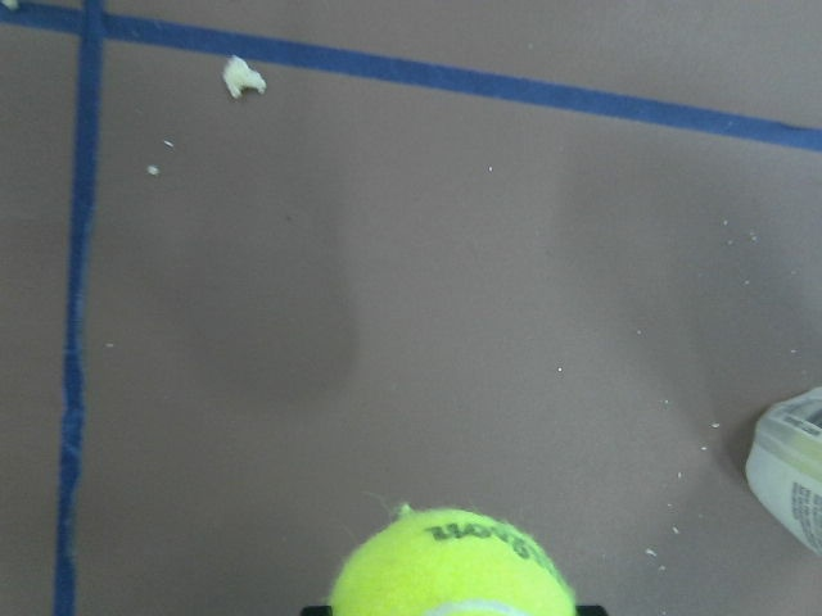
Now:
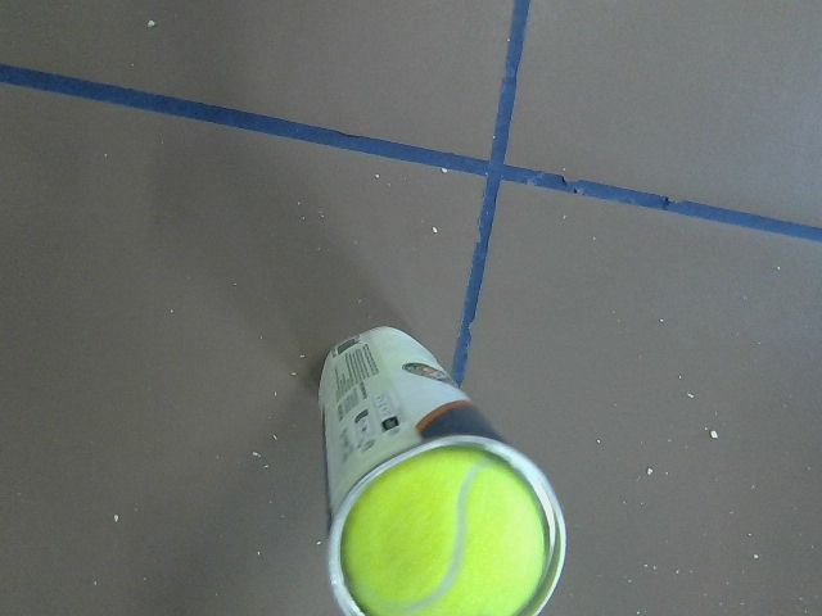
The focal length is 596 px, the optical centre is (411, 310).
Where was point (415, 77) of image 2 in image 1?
out of view
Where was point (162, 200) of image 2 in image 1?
[556, 225]
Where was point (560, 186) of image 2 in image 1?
out of view
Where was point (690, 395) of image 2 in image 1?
out of view
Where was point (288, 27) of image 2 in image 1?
out of view
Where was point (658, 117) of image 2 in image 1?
out of view
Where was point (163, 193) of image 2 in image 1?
[558, 215]
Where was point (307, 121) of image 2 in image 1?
[746, 109]
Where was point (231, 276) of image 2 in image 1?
[636, 323]
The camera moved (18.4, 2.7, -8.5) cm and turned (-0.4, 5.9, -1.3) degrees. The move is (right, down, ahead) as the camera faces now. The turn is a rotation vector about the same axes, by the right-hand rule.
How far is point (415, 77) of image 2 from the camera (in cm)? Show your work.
Match in image 1: out of view, so can't triangulate
Depth ≈ 36.7 cm
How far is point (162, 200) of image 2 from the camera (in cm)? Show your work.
Match in image 1: (556, 225)
Lens distortion: small
With the camera's turn undone = (556, 225) rotated by (0.4, -5.9, 1.3) degrees = (494, 225)
Disparity in x = 494 - 162 = 332 px
Pixels from centre = 494 - 411 = 83 px
Depth = (focal length · move right - pixels from centre · move ahead) / disparity = (596 · 18.4 - 83 · (-8.5)) / 332 = (10966.4 - (-705.5)) / 332 = 11671.9 / 332 = 35.2 cm
